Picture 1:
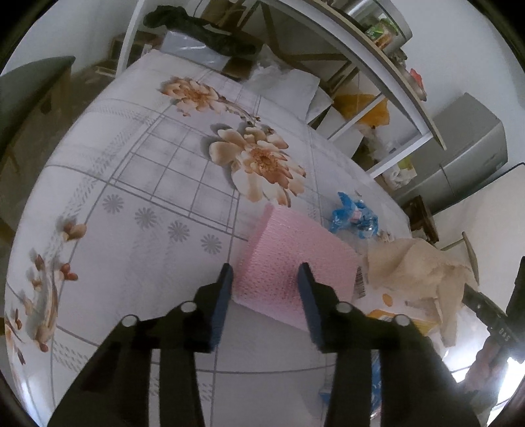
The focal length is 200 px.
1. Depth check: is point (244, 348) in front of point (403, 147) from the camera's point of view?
Yes
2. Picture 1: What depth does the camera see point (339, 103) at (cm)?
About 129 centimeters
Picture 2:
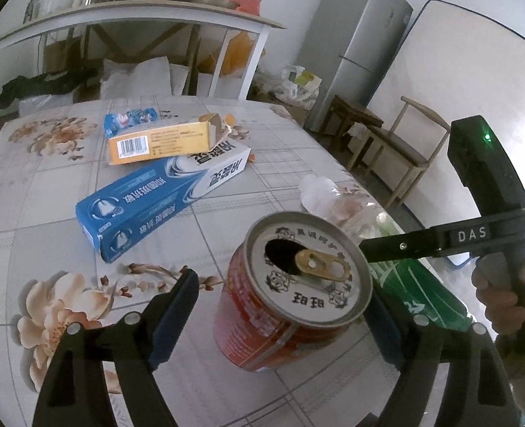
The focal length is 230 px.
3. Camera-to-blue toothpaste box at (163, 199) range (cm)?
About 18 centimeters
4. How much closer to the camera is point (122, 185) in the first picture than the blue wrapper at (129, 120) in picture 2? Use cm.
15 centimeters
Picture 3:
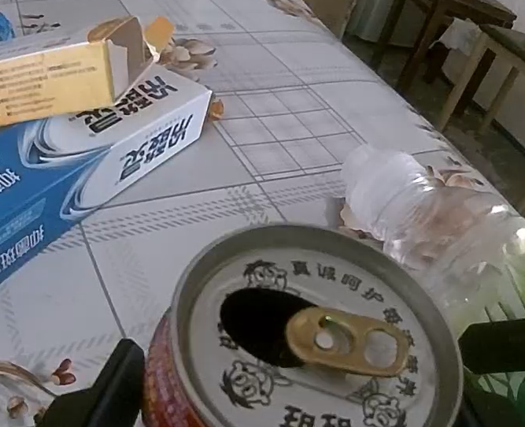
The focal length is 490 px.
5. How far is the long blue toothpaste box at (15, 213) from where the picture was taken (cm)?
About 17 centimeters
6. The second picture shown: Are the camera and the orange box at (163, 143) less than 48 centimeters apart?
Yes
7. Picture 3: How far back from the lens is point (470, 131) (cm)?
About 158 centimeters
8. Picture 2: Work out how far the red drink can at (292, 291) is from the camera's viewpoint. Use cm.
About 8 centimeters
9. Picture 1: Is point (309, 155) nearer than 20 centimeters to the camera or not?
No
